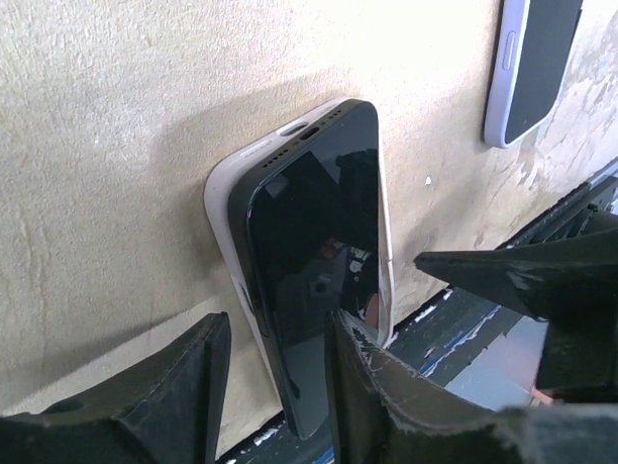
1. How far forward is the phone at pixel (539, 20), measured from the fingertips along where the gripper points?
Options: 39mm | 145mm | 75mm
145mm
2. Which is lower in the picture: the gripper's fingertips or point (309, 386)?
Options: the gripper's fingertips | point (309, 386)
point (309, 386)
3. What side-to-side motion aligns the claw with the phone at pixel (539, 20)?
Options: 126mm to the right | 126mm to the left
126mm to the right
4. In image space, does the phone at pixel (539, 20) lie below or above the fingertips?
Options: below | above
above
